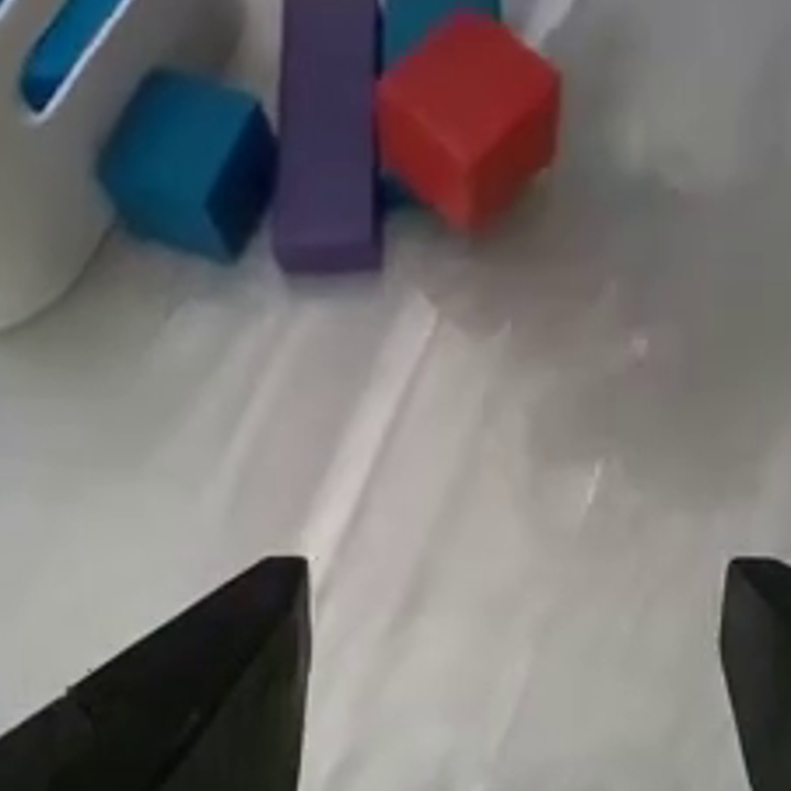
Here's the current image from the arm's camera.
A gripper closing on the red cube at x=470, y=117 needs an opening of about 1.6 in.
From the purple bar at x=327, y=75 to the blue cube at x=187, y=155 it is 1.8 in.
